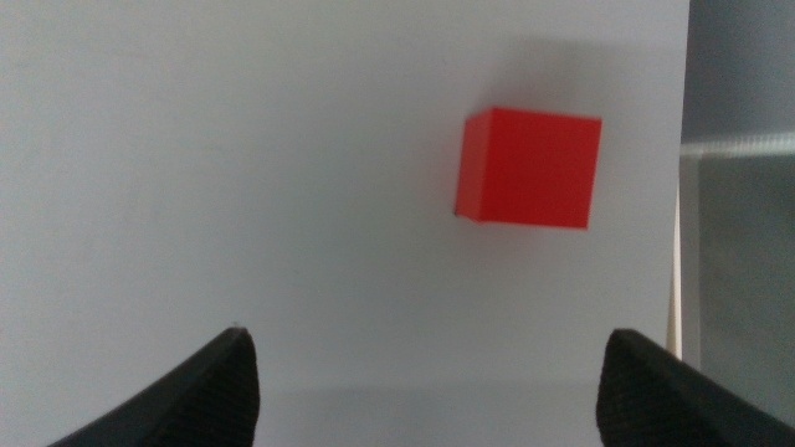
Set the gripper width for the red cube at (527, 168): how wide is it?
6.5 cm

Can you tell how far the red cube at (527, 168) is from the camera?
24.0 cm

